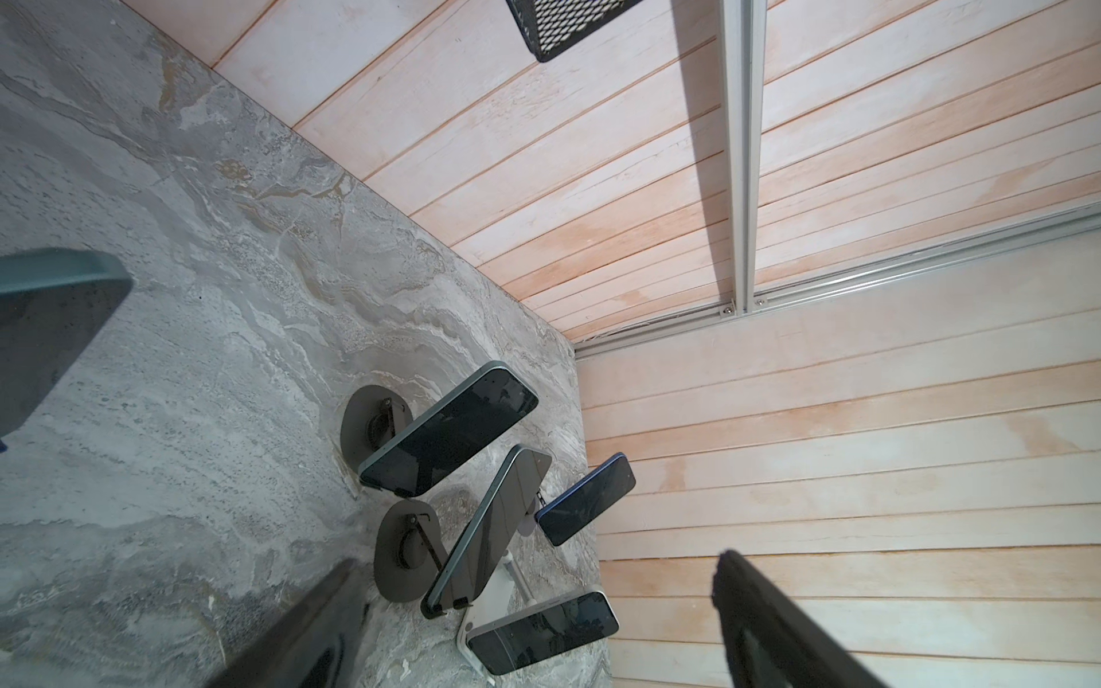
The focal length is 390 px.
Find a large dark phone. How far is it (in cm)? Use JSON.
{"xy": [483, 407], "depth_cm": 30.8}
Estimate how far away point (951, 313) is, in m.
0.681
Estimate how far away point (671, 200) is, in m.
0.537
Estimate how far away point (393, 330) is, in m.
0.411
